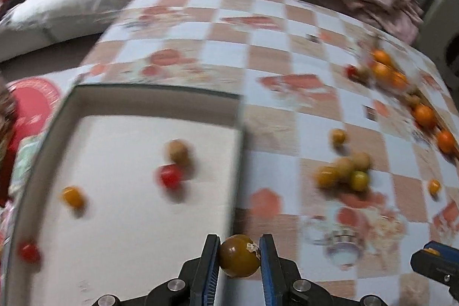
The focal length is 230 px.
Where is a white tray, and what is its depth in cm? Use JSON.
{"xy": [135, 236], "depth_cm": 18.7}
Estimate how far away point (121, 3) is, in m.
0.708
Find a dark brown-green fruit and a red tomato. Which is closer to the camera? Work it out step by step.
Dark brown-green fruit: pixel (238, 253), depth: about 11.0 cm
Red tomato: pixel (170, 173), depth: about 19.3 cm
Comparison: 11.0 < 19.3
Closer to the camera: dark brown-green fruit
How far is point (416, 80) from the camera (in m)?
0.289
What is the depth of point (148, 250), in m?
0.184
